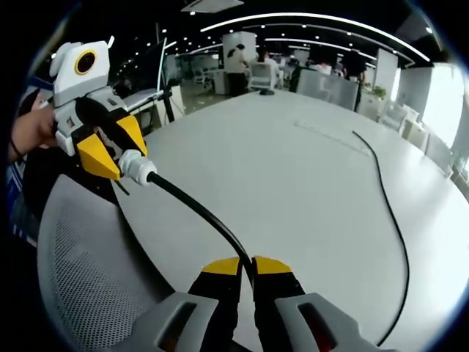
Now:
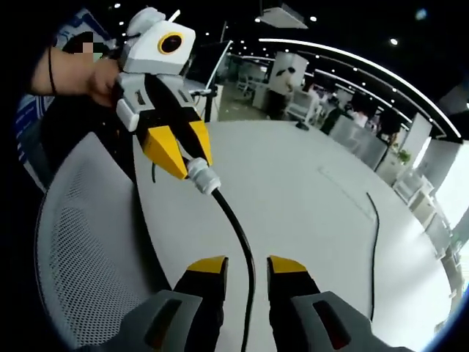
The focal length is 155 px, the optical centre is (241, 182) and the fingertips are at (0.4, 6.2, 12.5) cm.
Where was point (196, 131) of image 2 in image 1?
[123, 127]
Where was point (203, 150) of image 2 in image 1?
[134, 142]
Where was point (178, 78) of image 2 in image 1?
[107, 89]
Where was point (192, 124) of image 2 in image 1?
[119, 122]
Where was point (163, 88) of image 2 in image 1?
[91, 103]
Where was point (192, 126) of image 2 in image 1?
[119, 124]
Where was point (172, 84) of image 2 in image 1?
[101, 96]
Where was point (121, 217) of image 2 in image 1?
[114, 242]
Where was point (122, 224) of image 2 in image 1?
[116, 248]
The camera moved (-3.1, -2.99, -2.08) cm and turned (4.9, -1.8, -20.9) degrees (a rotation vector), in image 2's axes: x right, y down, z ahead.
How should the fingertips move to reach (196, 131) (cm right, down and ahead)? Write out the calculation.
Same point in image 1: (123, 127)
Lens distortion: too large to triangulate
Depth ≈ 13.5 cm
Right of the camera ≈ -4.2 cm
Down from the camera ≈ -4.8 cm
From the fingertips = (right, down, depth) - fingertips = (-4.2, -4.8, 13.5) - (0.4, 6.2, 12.5) = (-4.6, -11.0, 1.0) cm
Would the fingertips close on that exact spot? no
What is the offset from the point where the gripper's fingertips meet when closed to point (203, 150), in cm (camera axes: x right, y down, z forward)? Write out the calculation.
Same point in image 1: (134, 142)
Lens distortion: too large to triangulate
Depth ≈ 13.2 cm
Right of the camera ≈ -3.4 cm
Down from the camera ≈ -2.8 cm
From the fingertips = (right, down, depth) - fingertips = (-3.4, -2.8, 13.2) - (0.4, 6.2, 12.5) = (-3.8, -9.0, 0.7) cm
Would the fingertips close on that exact spot? no
